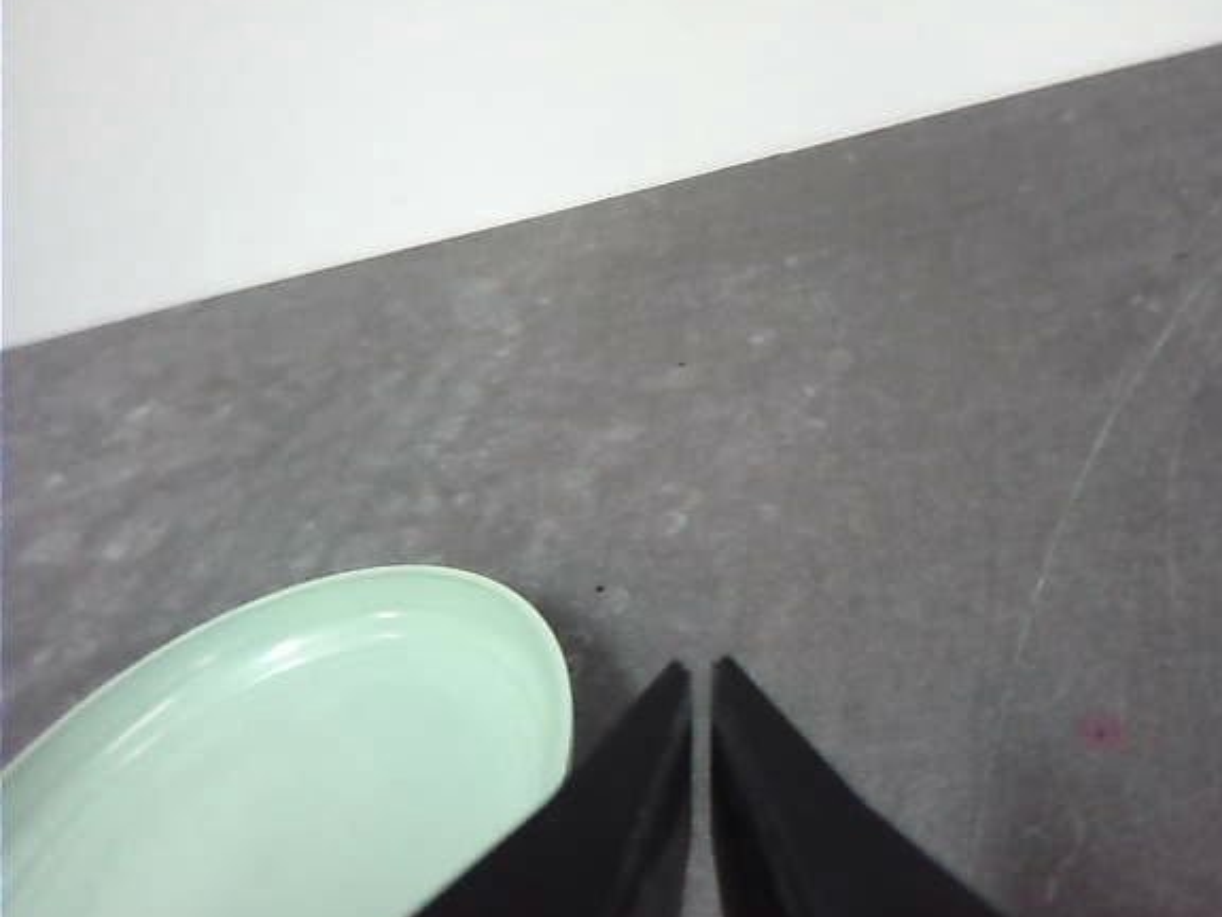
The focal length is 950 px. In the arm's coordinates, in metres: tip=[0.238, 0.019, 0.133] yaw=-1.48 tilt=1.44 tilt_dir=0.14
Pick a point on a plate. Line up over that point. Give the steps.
Plate: pixel (274, 775)
Spot straight below the gripper: below the image
Error right in the image ≈ -0.174 m
Error up in the image ≈ 0.121 m
Image right, in the arm's axes = (cos(yaw), sin(yaw)) = (cos(-1.48), sin(-1.48)) = (0.091, -0.996)
Image up, in the arm's axes = (-sin(yaw), cos(yaw)) = (0.996, 0.091)
Move = error right × image right + error up × image up = -0.174 × (0.091, -0.996) + 0.121 × (0.996, 0.091) = (0.105, 0.184) m
Goal = tip + move = (0.238, 0.019) + (0.105, 0.184) = (0.343, 0.203) m
Length of the move = √(0.105² + 0.184²) = 0.212 m
Already lined up (within 0.02 m)? 0.212 ≥ 0.02, so no
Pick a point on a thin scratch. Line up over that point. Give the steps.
Thin scratch: pixel (1104, 434)
Spot straight below the gripper: below the image
Error right in the image ≈ 0.111 m
Error up in the image ≈ 0.203 m
Image right, in the arm's axes = (cos(yaw), sin(yaw)) = (cos(-1.48), sin(-1.48)) = (0.091, -0.996)
Image up, in the arm's axes = (-sin(yaw), cos(yaw)) = (0.996, 0.091)
Move = error right × image right + error up × image up = 0.111 × (0.091, -0.996) + 0.203 × (0.996, 0.091) = (0.212, -0.092) m
Goal = tip + move = (0.238, 0.019) + (0.212, -0.092) = (0.450, -0.073) m
Length of the move = √(0.212² + (-0.092)²) = 0.231 m
Already lined up (within 0.02 m)? 0.231 ≥ 0.02, so no
